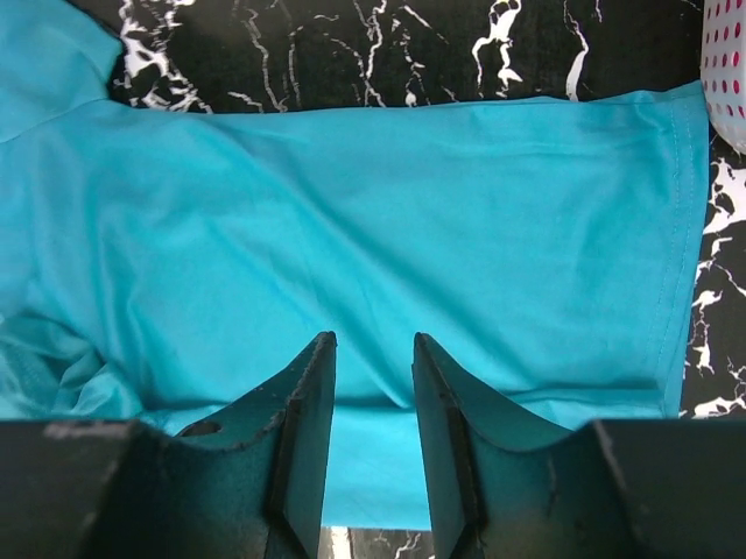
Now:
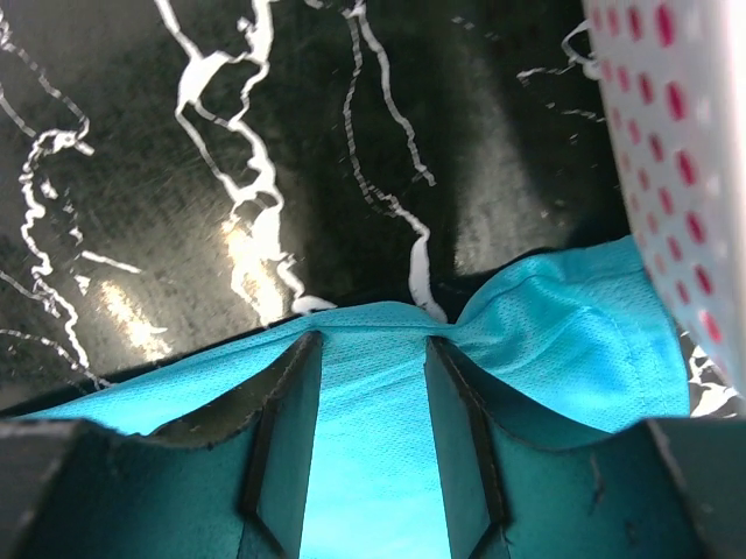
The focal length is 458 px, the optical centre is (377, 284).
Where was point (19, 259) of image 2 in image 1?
[370, 0]
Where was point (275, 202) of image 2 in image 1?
[516, 6]
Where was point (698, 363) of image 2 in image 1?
[717, 189]
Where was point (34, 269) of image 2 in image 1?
[375, 8]
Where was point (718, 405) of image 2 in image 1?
[722, 227]
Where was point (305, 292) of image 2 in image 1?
[509, 66]
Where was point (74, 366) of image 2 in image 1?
[361, 74]
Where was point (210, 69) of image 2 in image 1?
out of view
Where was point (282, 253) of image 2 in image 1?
[507, 38]
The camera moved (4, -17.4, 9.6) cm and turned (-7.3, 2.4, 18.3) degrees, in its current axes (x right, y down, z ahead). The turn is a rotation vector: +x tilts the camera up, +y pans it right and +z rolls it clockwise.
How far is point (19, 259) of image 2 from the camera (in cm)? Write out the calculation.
In image 1: (370, 0)
Lens distortion: small
Without the rotation = (370, 0) rotated by (7.3, -2.4, -18.3) degrees = (242, -67)
Disparity in y = -67 - 259 = -326 px
Pixels from centre = -67 - 284 = -351 px
Depth = (focal length × move down - pixels from centre × move ahead) / disparity = (458 × (-17.4) - (-351) × 9.6) / (-326) = (-7969.2 - (-3369.6)) / (-326) = -4599.6 / (-326) = 14.1 cm
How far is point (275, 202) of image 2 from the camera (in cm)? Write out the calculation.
In image 1: (516, 6)
Lens distortion: small
Without the rotation = (516, 6) rotated by (7.3, -2.4, -18.3) degrees = (396, -108)
Disparity in y = -108 - 202 = -310 px
Pixels from centre = -108 - 284 = -392 px
Depth = (focal length × move down - pixels from centre × move ahead) / disparity = (458 × (-17.4) - (-392) × 9.6) / (-310) = (-7969.2 - (-3763.2)) / (-310) = -4206 / (-310) = 13.6 cm
